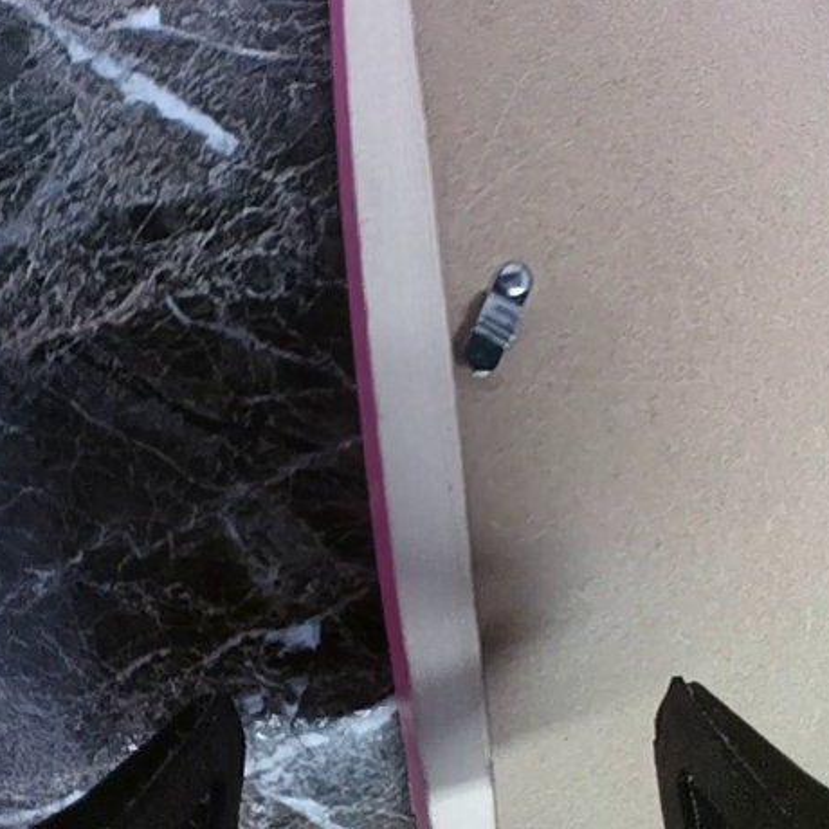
Q: Is the metal clip at (501, 310) left or right of the robot hand?
A: Confirmed: right.
Q: What is the lateral distance, with direction, from the gripper tips to the speckled brown fibreboard backing at (747, 449)? (in cm)
A: Approximately 8 centimeters right.
Q: The metal clip at (501, 310): how far in front of the fingers, along the direction the hand points? (in cm)
A: The metal clip at (501, 310): 6 centimeters.
Q: How far past the fingertips, in the pointing direction, is the speckled brown fibreboard backing at (747, 449)? (in cm)
A: 6 centimeters from the fingertips.
Q: What up/down adjustment of the end effector, in its own frame, centers it on the metal clip at (501, 310)? (in cm)
A: Shift 5 centimeters up to line up.
